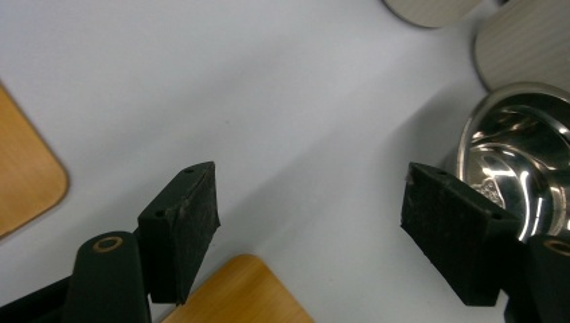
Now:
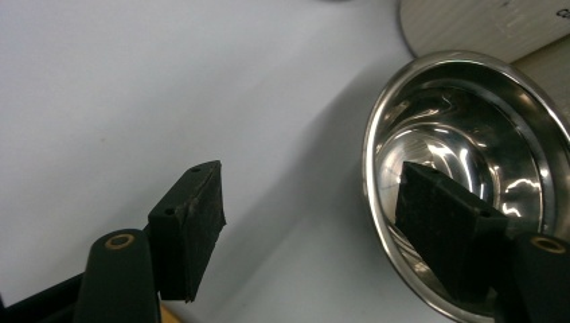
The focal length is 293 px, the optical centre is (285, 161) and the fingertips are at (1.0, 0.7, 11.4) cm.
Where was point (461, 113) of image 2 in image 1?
[530, 139]
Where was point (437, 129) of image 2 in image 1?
[504, 151]
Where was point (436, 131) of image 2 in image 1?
[502, 152]
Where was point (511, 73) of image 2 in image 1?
out of view
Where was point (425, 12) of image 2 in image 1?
[503, 47]
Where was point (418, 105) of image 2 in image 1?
[493, 127]
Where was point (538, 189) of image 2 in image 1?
out of view
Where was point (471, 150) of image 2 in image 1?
[533, 172]
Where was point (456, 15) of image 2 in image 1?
[535, 53]
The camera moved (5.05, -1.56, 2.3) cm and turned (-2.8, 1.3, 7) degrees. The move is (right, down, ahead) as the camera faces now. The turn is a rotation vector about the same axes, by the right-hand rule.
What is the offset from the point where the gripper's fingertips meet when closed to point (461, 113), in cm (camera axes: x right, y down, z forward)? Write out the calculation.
Same point in image 1: (530, 139)
Lens distortion: small
Corrected for the turn = (530, 139) rotated by (2.8, -1.3, -7) degrees = (515, 96)
Disparity in x = 515 - 461 = 54 px
Pixels from centre = 515 - 285 = 230 px
Depth = (focal length * move right - pixels from centre * move ahead) / disparity = (293 * 5.05 - 230 * 2.3) / 54 = (1479.65 - 529) / 54 = 950.65 / 54 = 17.6 cm
Right of the camera = (x - centre x) * depth / focal length = (461 - 285) * 17.6 / 293 = 10.6 cm
Down from the camera = (y - centre y) * depth / focal length = (113 - 161) * 17.6 / 293 = -2.9 cm
Offset = (right, down, depth) - fingertips = (10.6, -2.9, 17.6) - (1.0, 0.7, 11.4) = (9.6, -3.6, 6.2) cm
Between the fingers? no
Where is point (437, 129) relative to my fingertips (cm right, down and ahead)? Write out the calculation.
Same point in image 1: (504, 151)
Lens distortion: small
Corrected for the turn = (504, 151) rotated by (2.8, -1.3, -7) degrees = (491, 111)
Disparity in x = 491 - 437 = 54 px
Pixels from centre = 491 - 285 = 206 px
Depth = (focal length * move right - pixels from centre * move ahead) / disparity = (293 * 5.05 - 206 * 2.3) / 54 = (1479.65 - 473.8) / 54 = 1005.85 / 54 = 18.6 cm
Right of the camera = (x - centre x) * depth / focal length = (437 - 285) * 18.6 / 293 = 9.6 cm
Down from the camera = (y - centre y) * depth / focal length = (129 - 161) * 18.6 / 293 = -2.0 cm
Offset = (right, down, depth) - fingertips = (9.6, -2.0, 18.6) - (1.0, 0.7, 11.4) = (8.6, -2.7, 7.2) cm
Between the fingers? no
